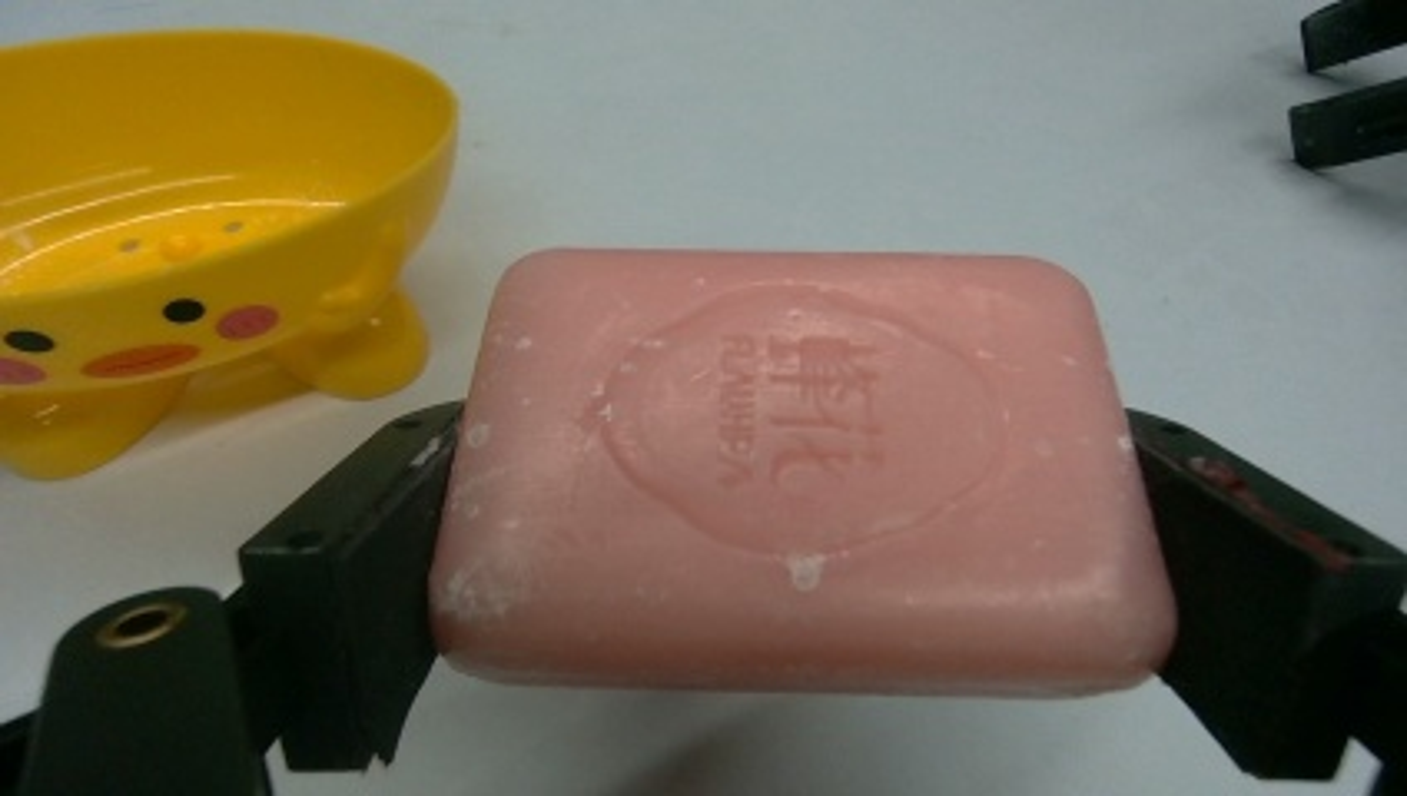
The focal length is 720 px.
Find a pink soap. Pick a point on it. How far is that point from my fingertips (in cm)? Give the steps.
Where the fingertips would meet: at (769, 439), depth: about 11.2 cm
Pink soap: at (798, 489), depth: about 7.1 cm
Forward = object depth - fingertip depth = 7.1 - 11.2 = -4.1 cm
Right of the fingertips: about -0.1 cm
Down from the fingertips: about 0.3 cm
Distance = sqrt(forward^2 + right^2 + down^2) = sqrt((-4.1)^2 + (-0.1)^2 + 0.3^2) = 4.1 cm
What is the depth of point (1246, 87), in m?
0.292
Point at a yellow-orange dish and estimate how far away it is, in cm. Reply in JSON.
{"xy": [227, 164], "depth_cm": 16.0}
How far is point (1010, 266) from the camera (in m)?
0.087
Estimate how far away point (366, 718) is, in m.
0.065
